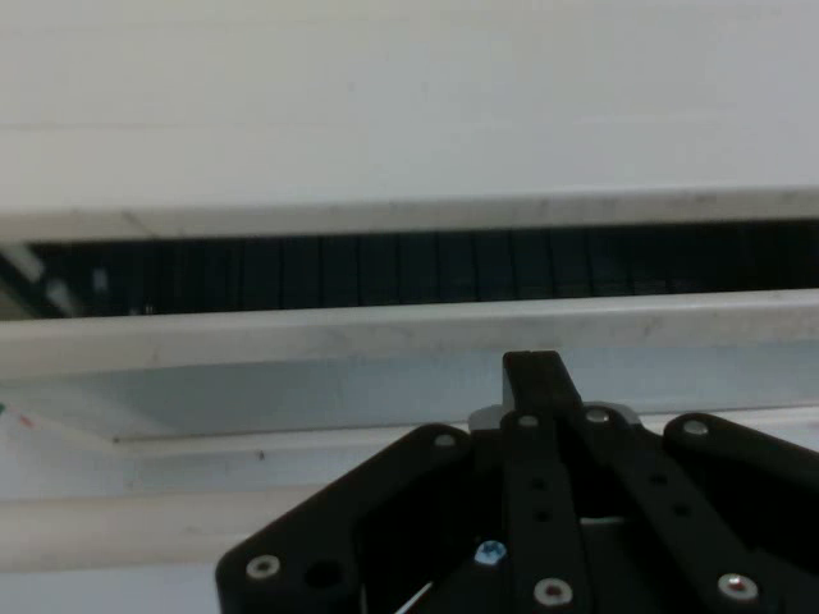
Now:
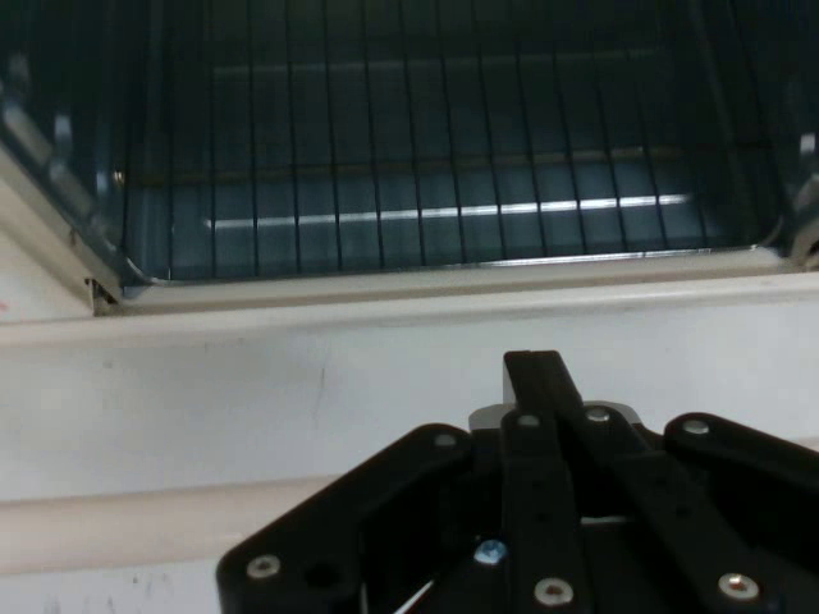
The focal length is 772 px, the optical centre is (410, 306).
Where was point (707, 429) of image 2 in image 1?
on the gripper
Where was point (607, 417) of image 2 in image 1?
on the gripper
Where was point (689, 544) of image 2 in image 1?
on the gripper
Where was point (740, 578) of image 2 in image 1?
on the gripper
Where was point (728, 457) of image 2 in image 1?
on the gripper
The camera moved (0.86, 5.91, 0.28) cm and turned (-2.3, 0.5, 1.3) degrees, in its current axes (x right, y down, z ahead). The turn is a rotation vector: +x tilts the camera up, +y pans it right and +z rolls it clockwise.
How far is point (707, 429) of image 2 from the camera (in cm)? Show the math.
Same point in image 1: it moves with the camera, so can't triangulate
Estimated depth ~ 14.3 cm
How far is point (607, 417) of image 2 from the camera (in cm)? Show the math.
Same point in image 1: it moves with the camera, so can't triangulate
Estimated depth ~ 14.7 cm
